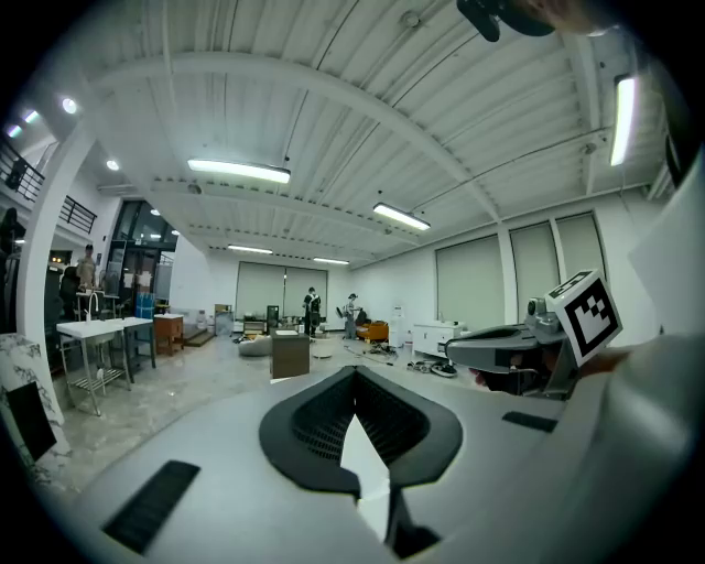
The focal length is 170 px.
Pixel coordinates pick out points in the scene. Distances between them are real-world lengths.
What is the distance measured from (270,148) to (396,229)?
2.782 m

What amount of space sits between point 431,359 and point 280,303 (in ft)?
14.691

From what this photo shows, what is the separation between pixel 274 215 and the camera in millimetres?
2976

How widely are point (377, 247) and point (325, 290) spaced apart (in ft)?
7.686

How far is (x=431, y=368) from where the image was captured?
2559 mm

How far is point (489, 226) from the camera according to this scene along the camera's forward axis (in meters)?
2.669

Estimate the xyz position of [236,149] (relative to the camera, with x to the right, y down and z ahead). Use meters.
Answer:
(-1.359, -1.562, 1.375)

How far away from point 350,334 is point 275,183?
4.560 m

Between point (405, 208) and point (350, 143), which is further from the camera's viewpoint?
point (405, 208)

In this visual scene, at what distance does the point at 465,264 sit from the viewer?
3135 mm

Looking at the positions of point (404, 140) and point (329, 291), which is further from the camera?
point (329, 291)

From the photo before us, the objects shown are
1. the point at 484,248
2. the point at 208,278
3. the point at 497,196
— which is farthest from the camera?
the point at 208,278

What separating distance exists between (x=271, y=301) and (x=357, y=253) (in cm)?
306.9

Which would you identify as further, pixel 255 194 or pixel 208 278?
pixel 208 278

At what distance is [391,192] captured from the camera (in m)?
2.346

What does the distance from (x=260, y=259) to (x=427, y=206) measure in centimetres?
470.1

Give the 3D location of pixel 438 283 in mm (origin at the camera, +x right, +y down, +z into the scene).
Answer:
(1993, 5, 3627)

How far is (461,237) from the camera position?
320.3 cm

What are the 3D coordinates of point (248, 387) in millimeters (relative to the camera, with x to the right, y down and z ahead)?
(-1409, 1396, 1802)

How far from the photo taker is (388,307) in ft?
16.029

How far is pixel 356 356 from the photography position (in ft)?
11.636

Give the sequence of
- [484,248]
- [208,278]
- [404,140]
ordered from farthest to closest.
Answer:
[208,278], [484,248], [404,140]

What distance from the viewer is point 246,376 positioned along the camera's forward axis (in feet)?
6.910
